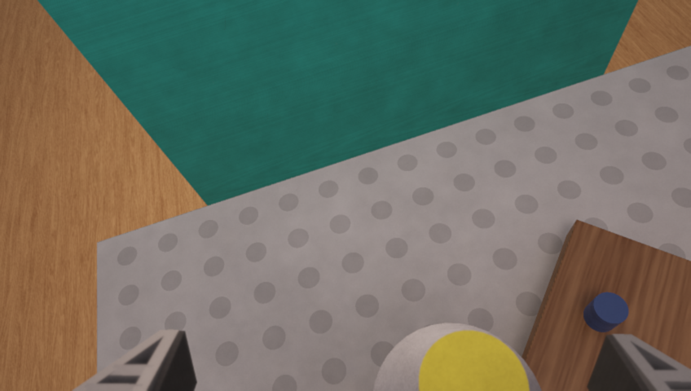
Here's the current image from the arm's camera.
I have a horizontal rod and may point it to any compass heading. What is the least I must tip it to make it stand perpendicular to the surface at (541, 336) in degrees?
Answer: ~90 deg
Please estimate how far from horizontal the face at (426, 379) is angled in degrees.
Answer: ~0 deg
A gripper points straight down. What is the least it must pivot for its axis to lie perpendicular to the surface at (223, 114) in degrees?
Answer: ~90 deg
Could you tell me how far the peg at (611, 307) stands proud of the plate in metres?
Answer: ~0.022 meters
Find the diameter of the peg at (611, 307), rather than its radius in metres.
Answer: ~0.020 meters
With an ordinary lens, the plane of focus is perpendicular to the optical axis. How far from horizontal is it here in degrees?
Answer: ~32 deg
